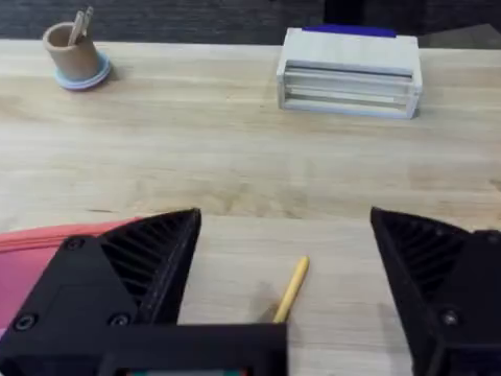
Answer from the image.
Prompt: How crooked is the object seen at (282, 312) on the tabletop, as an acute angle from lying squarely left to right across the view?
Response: 62 degrees.

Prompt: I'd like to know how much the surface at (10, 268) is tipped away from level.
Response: 22 degrees.

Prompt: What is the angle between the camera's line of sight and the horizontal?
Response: 56 degrees.

